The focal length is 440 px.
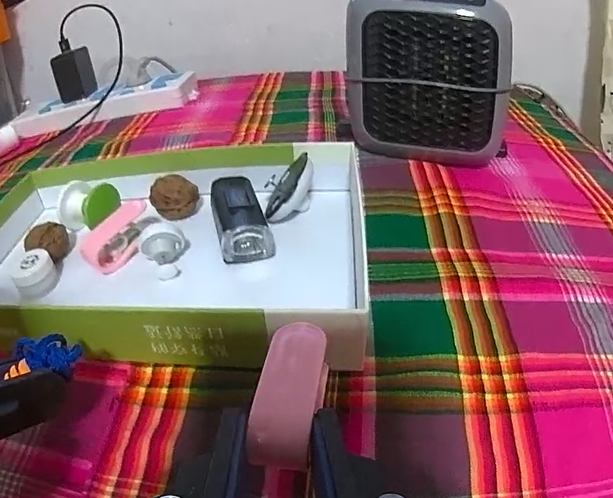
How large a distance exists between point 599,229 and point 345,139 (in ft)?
0.70

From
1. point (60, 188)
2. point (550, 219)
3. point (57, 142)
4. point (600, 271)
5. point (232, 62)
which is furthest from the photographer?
point (232, 62)

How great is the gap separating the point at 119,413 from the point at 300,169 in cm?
16.2

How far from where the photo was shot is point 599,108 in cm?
57.0

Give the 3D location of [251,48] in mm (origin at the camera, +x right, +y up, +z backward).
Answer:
(-73, 291, -579)

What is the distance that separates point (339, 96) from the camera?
1.489ft

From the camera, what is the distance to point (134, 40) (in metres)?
0.57

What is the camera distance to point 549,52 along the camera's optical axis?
53.5cm

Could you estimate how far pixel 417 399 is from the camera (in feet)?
0.53

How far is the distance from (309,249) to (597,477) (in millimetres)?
180

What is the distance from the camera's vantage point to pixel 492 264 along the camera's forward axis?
22.1 centimetres

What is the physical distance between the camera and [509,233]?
0.812 ft

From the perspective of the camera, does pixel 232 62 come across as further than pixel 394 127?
Yes

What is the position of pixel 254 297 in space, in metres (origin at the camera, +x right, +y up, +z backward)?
(-0.025, -0.023, -0.209)

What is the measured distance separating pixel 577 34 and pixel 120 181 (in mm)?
652

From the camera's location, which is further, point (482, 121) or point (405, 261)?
point (482, 121)

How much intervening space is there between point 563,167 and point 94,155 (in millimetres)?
419

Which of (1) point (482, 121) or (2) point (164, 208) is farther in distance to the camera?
(1) point (482, 121)

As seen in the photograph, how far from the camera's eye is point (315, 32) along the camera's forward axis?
562 millimetres

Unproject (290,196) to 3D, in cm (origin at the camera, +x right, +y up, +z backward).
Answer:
(-0.9, 3.0, -24.7)

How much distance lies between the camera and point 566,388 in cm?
15.9

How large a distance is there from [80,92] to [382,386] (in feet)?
1.64

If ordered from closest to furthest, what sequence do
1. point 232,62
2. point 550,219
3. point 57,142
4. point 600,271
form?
point 600,271 < point 550,219 < point 57,142 < point 232,62
